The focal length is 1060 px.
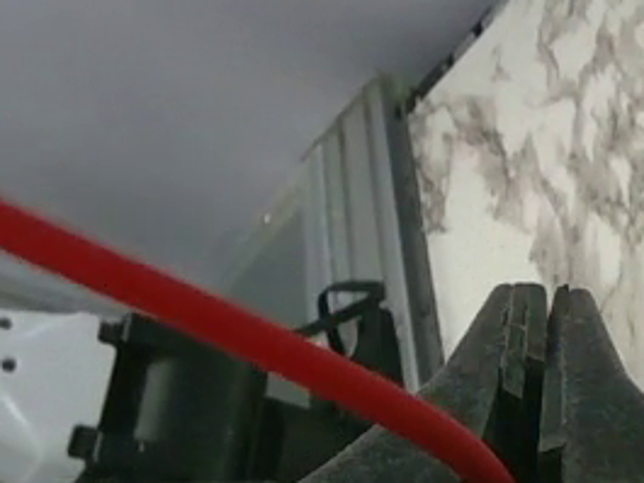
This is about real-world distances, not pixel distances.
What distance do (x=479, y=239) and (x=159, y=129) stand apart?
0.287 m

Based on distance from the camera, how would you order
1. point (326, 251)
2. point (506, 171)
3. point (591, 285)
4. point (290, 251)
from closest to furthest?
point (591, 285), point (506, 171), point (326, 251), point (290, 251)

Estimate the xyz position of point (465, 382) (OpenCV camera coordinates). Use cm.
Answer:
(1.4, 1.4, 10.4)

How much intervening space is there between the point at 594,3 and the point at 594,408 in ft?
1.545

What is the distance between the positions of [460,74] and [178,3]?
180 mm

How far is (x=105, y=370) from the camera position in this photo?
1.530 feet

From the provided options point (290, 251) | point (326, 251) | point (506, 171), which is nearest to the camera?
point (506, 171)

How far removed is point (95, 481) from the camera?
451 mm

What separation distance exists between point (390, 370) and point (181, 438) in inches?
5.30

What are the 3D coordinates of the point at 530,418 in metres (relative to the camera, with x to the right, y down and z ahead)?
(0.019, 0.016, 0.095)

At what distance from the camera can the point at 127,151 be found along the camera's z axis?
0.762 m

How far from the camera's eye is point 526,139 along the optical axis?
0.539m

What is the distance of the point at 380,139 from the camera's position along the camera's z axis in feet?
2.240

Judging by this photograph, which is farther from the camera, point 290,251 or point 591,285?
point 290,251

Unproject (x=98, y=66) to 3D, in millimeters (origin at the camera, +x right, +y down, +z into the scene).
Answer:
(-136, -111, 713)

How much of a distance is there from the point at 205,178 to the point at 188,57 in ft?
0.347

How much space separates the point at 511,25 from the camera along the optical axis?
59.6cm

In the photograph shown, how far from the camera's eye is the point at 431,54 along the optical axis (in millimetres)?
710

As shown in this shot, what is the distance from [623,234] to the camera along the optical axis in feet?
1.456

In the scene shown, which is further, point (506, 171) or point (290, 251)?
point (290, 251)

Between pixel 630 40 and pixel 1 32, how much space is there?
0.392 metres

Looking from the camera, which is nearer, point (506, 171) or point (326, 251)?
point (506, 171)

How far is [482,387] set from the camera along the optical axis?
0.336ft
